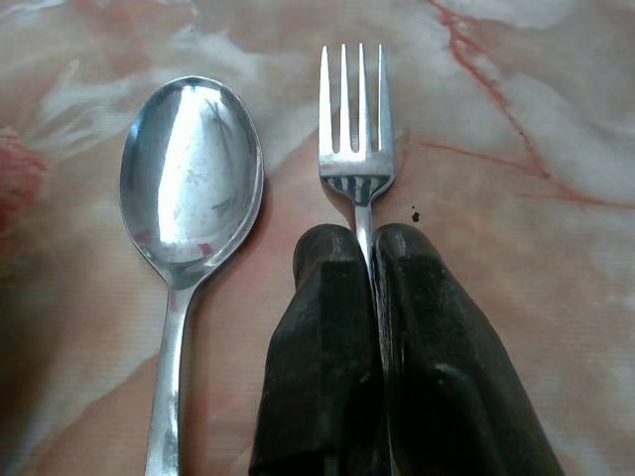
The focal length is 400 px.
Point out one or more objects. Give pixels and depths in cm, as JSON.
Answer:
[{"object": "fork", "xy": [356, 169], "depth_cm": 11.8}]

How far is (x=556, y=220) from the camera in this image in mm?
108

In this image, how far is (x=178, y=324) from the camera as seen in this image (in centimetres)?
9.1

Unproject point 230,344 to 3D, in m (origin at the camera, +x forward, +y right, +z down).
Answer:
(0.095, -0.021, 0.025)

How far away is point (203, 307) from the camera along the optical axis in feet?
0.325

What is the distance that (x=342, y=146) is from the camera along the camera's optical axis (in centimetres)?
12.4

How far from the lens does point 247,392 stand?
0.294 feet

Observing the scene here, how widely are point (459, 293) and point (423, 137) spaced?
6.9cm

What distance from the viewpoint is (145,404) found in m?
0.090

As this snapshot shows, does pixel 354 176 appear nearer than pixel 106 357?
No

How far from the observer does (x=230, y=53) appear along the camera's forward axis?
150 mm

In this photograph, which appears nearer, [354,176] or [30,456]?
[30,456]

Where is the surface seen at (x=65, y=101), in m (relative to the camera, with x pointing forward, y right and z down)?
(0.144, -0.092, -0.050)

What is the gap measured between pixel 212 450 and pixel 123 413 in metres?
0.024

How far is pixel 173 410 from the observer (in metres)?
0.081

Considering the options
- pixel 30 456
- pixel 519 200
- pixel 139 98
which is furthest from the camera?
pixel 139 98

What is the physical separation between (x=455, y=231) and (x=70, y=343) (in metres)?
0.103

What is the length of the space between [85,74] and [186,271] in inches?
4.21
